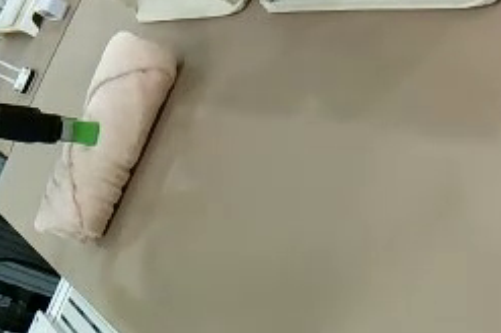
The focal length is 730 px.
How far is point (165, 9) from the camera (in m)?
0.771
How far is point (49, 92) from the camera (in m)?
1.169
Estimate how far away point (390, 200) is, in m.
0.428
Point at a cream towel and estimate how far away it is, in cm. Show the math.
Position in the image: (132, 78)
Endpoints: (62, 234), (151, 40)
Apparent size = √((151 - 62)² + (234 - 40)²) = 213 px
Physical size ≈ 21.2 cm
Distance from the camera = focal length × physical size / apparent size = 730 × 21.2 / 213 = 72.7 cm
